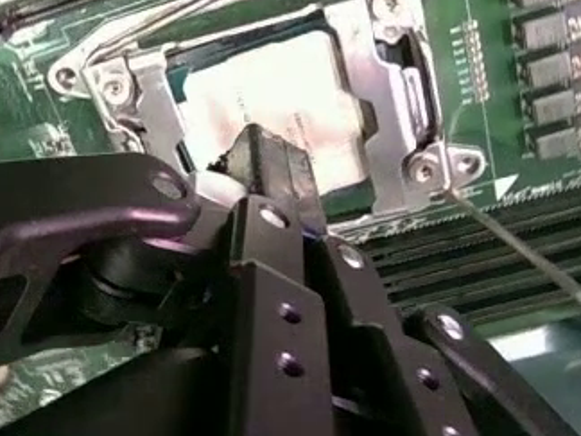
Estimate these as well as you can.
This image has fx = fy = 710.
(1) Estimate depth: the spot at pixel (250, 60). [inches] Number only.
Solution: 6.8
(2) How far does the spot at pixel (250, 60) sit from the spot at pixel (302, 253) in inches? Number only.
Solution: 2.7
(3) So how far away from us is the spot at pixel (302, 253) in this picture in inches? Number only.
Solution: 4.7
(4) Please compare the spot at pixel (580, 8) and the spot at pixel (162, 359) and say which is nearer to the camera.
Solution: spot at pixel (162, 359)
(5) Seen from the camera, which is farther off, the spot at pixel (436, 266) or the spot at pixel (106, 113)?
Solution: spot at pixel (436, 266)
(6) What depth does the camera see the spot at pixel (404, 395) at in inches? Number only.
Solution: 3.7
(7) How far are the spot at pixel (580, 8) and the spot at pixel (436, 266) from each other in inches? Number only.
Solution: 3.1
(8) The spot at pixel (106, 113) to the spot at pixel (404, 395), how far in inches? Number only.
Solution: 4.7
